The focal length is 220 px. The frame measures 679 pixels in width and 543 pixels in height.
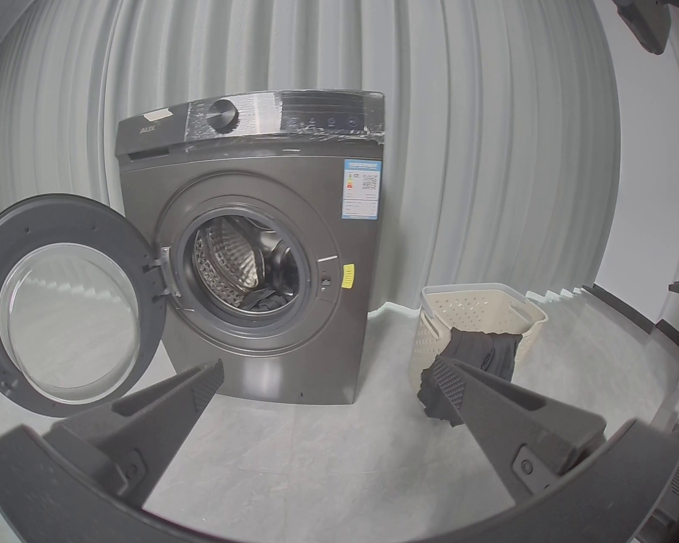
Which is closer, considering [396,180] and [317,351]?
[317,351]

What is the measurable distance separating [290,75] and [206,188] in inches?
26.67

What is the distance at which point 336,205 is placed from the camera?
405 millimetres

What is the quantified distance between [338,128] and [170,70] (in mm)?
1005

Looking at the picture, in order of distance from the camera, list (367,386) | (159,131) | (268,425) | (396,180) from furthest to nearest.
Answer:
(396,180) > (367,386) > (268,425) > (159,131)

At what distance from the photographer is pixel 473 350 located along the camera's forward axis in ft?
1.57

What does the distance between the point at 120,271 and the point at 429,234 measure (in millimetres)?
1119

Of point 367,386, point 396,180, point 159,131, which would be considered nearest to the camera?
point 159,131

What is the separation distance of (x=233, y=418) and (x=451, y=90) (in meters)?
1.53

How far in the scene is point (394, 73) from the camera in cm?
68.7

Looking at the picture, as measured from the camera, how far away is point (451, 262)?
42.79 inches

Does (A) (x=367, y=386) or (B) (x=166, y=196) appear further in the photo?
(A) (x=367, y=386)

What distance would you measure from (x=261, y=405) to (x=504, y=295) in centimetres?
93.4

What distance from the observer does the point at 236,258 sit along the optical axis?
2.428 ft

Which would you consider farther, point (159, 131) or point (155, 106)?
point (155, 106)

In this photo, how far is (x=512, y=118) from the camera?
0.78 metres

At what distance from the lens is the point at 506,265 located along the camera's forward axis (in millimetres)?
1129

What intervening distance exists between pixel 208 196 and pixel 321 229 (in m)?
0.24

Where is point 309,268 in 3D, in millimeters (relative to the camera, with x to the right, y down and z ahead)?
(-63, -6, 466)

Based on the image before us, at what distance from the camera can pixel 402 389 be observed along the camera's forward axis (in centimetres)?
74.7

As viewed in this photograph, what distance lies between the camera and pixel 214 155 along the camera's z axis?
34.7 cm

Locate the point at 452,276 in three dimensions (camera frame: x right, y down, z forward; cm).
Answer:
(59.2, 3.2, 110.8)

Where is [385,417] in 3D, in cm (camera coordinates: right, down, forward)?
(15.0, 47.0, 64.6)
